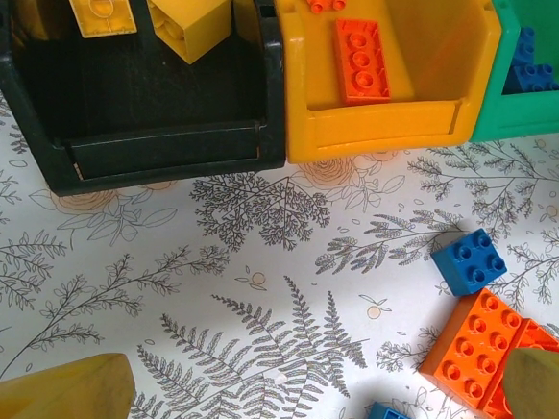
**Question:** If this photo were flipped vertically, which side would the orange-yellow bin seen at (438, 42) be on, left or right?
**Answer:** right

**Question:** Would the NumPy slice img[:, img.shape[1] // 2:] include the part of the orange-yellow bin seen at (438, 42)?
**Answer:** yes

